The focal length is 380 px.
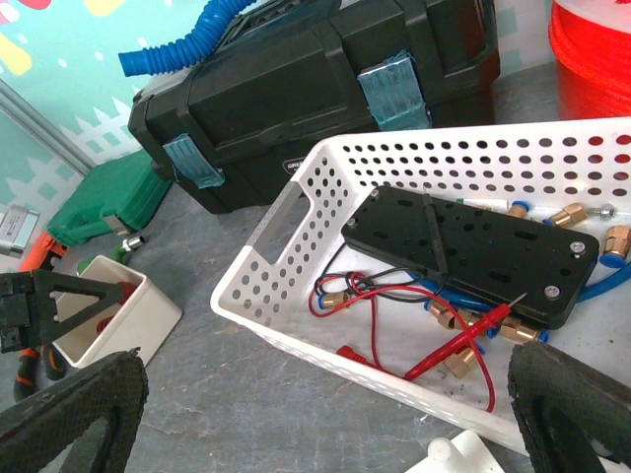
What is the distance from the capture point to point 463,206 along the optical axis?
1.058 ft

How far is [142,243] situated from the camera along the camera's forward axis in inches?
23.98

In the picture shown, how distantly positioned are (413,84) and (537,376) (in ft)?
0.935

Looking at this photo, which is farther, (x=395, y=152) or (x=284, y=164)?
(x=284, y=164)

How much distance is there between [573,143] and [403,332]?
18.4cm

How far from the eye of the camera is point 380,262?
1.178ft

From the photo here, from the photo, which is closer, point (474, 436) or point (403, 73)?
point (474, 436)

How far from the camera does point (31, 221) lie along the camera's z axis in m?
0.342

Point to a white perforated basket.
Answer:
(286, 236)

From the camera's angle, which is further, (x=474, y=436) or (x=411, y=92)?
(x=411, y=92)

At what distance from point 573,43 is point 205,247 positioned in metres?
0.446

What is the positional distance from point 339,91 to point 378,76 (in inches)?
1.52

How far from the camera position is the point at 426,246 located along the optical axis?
31.3 cm

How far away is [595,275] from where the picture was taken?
10.37 inches

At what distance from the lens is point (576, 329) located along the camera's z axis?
0.819 ft

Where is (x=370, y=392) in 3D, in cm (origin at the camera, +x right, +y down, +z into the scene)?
(4.4, 12.0, 29.1)

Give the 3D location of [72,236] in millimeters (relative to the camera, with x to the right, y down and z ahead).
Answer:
(-448, 2, 707)

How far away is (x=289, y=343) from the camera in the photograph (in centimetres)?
25.2
